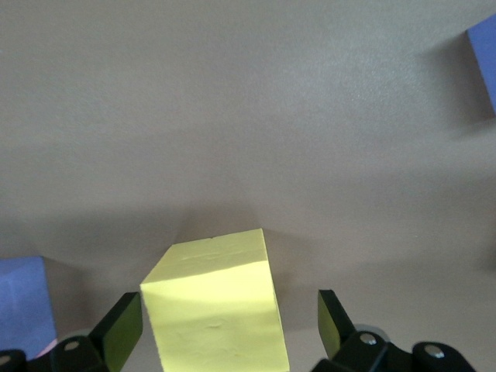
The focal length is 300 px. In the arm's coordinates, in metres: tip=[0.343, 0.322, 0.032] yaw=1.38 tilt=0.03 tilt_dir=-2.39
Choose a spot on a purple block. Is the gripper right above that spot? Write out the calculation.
Purple block: at (26, 315)
Spot straight below the gripper: (230, 296)
Offset right in the image ≈ -0.129 m
Offset up in the image ≈ -0.021 m
Image right, in the arm's axes = (cos(yaw), sin(yaw)) = (cos(1.38), sin(1.38)) = (0.190, 0.982)
Image up, in the arm's axes = (-sin(yaw), cos(yaw)) = (-0.982, 0.190)
Move = offset right × image right + offset up × image up = -0.129 × (0.190, 0.982) + (-0.021) × (-0.982, 0.190) = (-0.004, -0.131) m
New position = tip + move = (0.343, 0.322) + (-0.004, -0.131) = (0.339, 0.191) m
Distance to move = √((-0.004)² + (-0.131)²) = 0.131 m
Lined up (within 0.02 m)? 0.131 ≥ 0.02, so no
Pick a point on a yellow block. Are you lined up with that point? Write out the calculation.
Yellow block: at (211, 302)
Spot straight below the gripper: (230, 296)
Offset right in the image ≈ -0.007 m
Offset up in the image ≈ 0.008 m
Image right, in the arm's axes = (cos(yaw), sin(yaw)) = (cos(1.38), sin(1.38)) = (0.190, 0.982)
Image up, in the arm's axes = (-sin(yaw), cos(yaw)) = (-0.982, 0.190)
Move = offset right × image right + offset up × image up = -0.007 × (0.190, 0.982) + 0.008 × (-0.982, 0.190) = (-0.009, -0.005) m
New position = tip + move = (0.343, 0.322) + (-0.009, -0.005) = (0.334, 0.317) m
Distance to move = √((-0.009)² + (-0.005)²) = 0.010 m
Lined up (within 0.02 m)? 0.010 < 0.02, so yes
